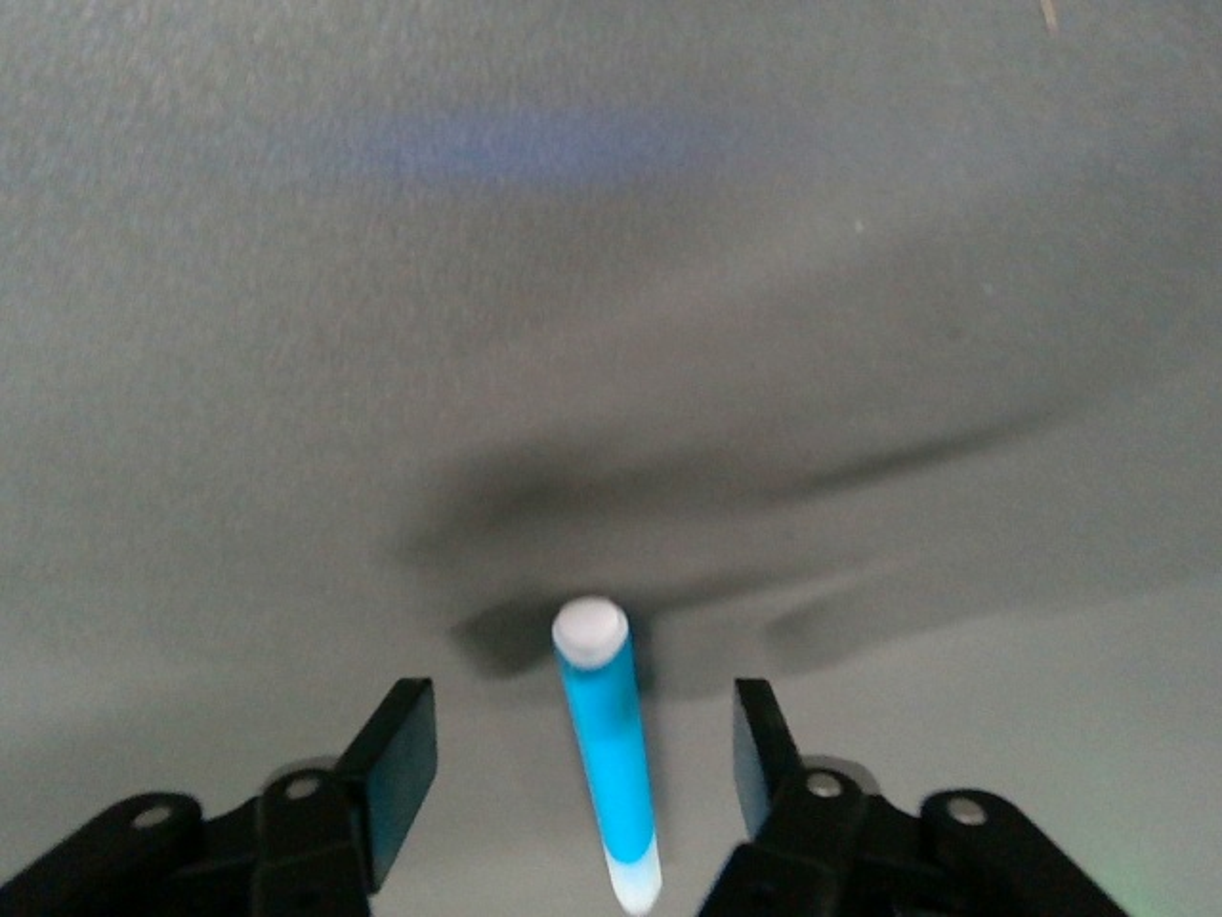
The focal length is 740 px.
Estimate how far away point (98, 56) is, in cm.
8.5
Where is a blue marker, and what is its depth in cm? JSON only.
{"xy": [592, 639], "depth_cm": 14.1}
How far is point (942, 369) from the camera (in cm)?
11.6
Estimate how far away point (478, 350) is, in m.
0.111
